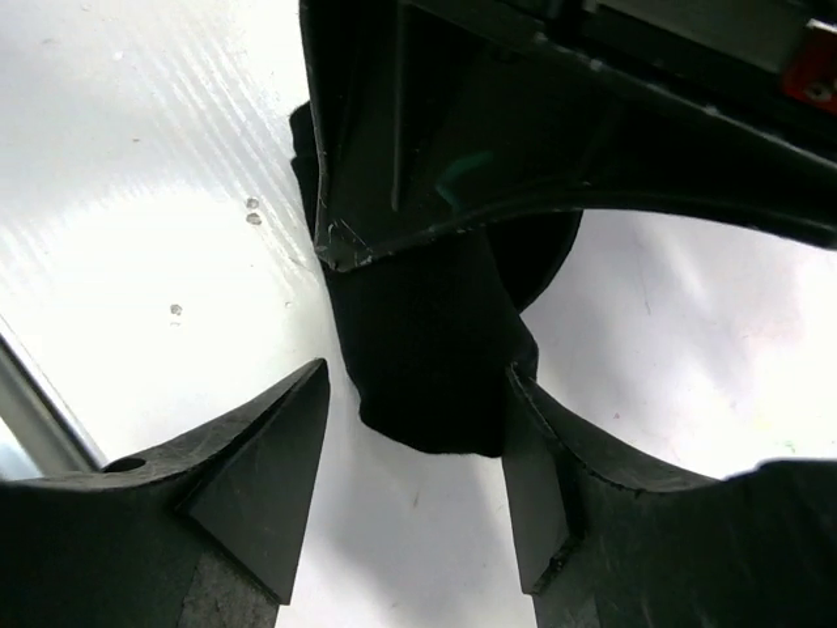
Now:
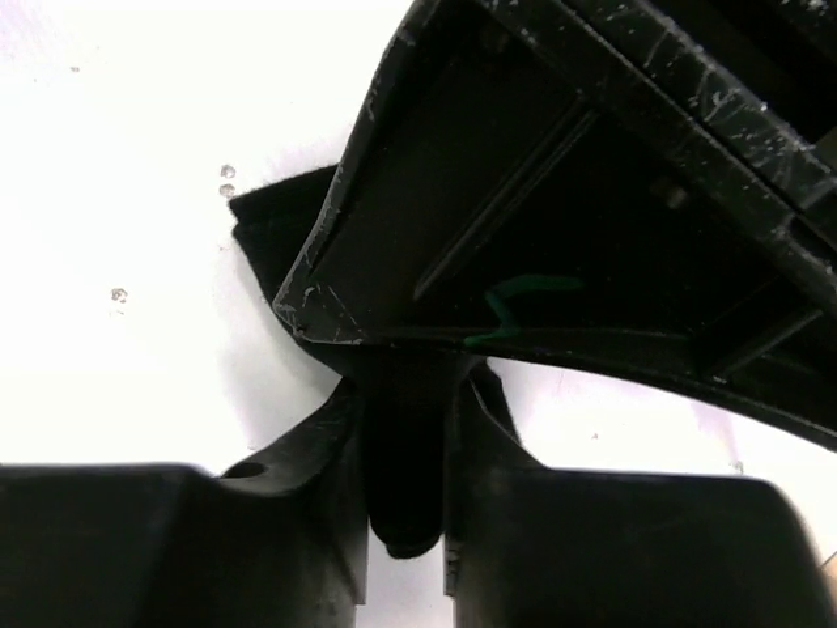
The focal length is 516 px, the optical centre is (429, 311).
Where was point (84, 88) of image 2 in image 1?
[142, 153]
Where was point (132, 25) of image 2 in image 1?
[174, 101]
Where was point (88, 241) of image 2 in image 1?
[150, 268]
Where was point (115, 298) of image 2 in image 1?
[173, 312]
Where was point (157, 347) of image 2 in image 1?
[206, 349]
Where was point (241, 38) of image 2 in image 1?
[255, 98]
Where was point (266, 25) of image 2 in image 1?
[273, 84]
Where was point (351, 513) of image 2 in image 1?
on the gripper
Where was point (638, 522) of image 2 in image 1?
on the gripper
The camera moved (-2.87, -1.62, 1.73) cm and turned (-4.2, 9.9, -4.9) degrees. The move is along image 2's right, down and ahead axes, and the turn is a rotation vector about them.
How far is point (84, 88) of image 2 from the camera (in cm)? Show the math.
Same point in image 1: (142, 153)
Lens distortion: small
Without the rotation = (142, 153) rotated by (4.2, -9.9, 4.9) degrees = (20, 56)
Shift in x = 20 − 84 = -64 px
Pixels from centre = 20 − 429 = -409 px
Depth = (focal length × move right − pixels from centre × move ahead) ÷ shift = (516 × (-2.87) − (-409) × 1.73) ÷ (-64) = (-1480.92 − (-707.57)) ÷ (-64) = -773.35 ÷ (-64) = 12.1 cm
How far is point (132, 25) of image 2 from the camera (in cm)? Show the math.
Same point in image 1: (174, 101)
Lens distortion: small
Without the rotation = (174, 101) rotated by (4.2, -9.9, 4.9) degrees = (63, 0)
Shift in x = 63 − 132 = -69 px
Pixels from centre = 63 − 429 = -366 px
Depth = (focal length × move right − pixels from centre × move ahead) ÷ shift = (516 × (-2.87) − (-366) × 1.73) ÷ (-69) = (-1480.92 − (-633.18)) ÷ (-69) = -847.74 ÷ (-69) = 12.3 cm
